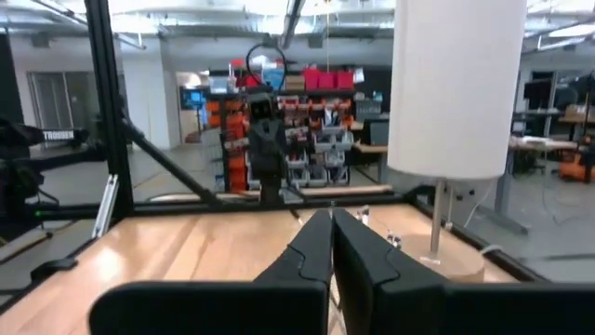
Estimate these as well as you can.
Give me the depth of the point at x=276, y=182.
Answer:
75.8 centimeters
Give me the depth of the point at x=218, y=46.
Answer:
444.0 centimeters
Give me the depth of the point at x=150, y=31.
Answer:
393.6 centimeters
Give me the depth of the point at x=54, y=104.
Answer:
387.8 centimeters
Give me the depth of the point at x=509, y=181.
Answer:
255.6 centimeters
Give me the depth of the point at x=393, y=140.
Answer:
41.5 centimeters
